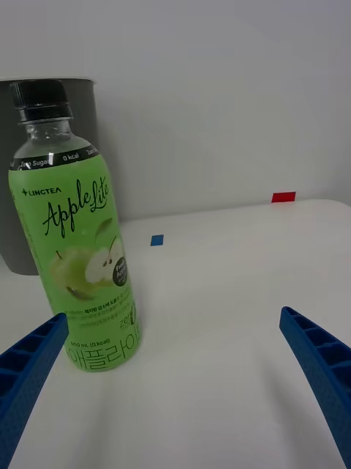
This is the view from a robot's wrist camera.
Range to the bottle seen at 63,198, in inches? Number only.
6.6
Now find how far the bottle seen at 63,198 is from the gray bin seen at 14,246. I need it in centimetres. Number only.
24.2
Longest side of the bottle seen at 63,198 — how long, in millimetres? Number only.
204
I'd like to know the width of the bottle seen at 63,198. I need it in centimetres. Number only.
5.9
